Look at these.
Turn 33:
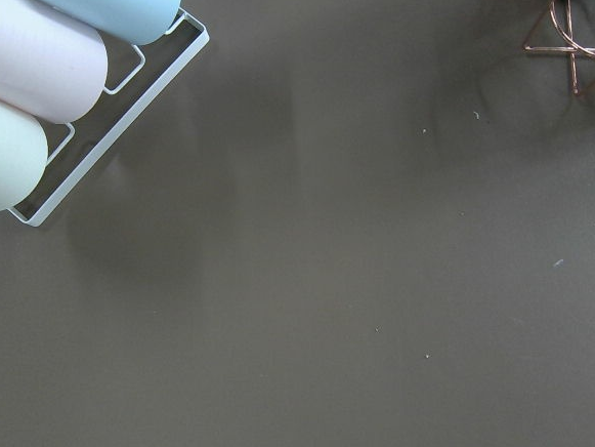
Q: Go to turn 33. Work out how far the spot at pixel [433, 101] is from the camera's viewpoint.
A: 0.410 meters
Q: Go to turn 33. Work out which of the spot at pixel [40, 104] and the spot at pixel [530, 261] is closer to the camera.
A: the spot at pixel [40, 104]
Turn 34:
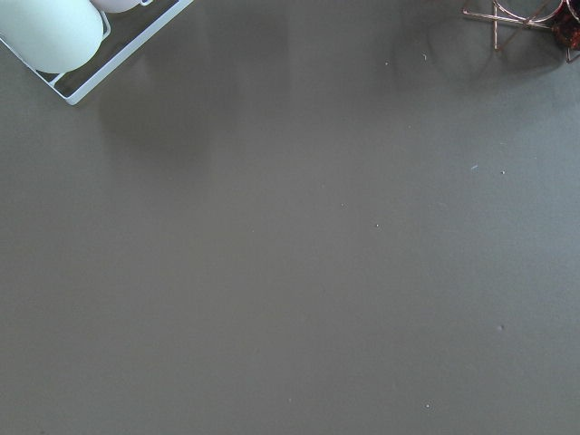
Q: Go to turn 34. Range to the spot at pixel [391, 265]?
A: 0.429 meters
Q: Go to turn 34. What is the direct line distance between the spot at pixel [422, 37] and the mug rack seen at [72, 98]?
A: 0.385 meters
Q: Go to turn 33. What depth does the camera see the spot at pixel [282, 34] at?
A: 0.432 meters
